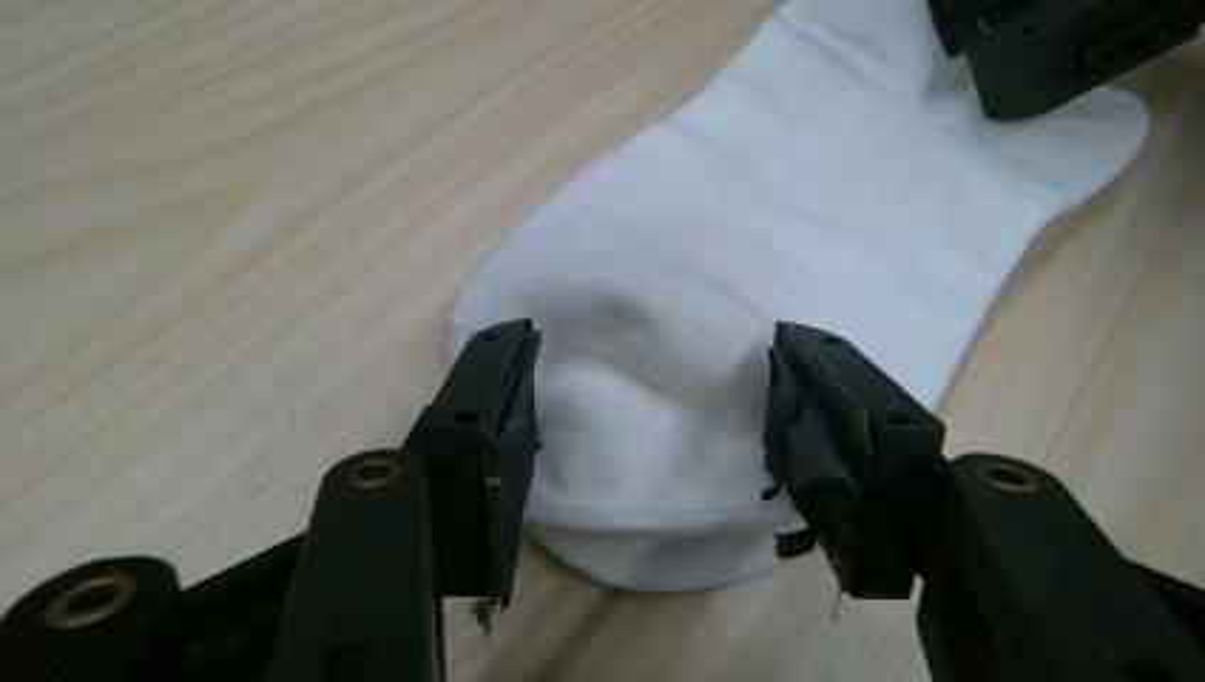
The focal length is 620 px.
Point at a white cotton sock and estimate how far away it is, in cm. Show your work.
Pixel: (825, 203)
Opposite edges: (646, 129), (905, 388)
Apparent size = sqrt((905 - 646)^2 + (388 - 129)^2) = 366 px
Actual size ≈ 7.6 cm
Distance from the camera = focal length * actual size / apparent size = 620 * 7.6 / 366 = 12.9 cm
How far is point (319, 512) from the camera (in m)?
0.06
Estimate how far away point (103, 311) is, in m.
0.12
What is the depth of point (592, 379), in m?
0.10
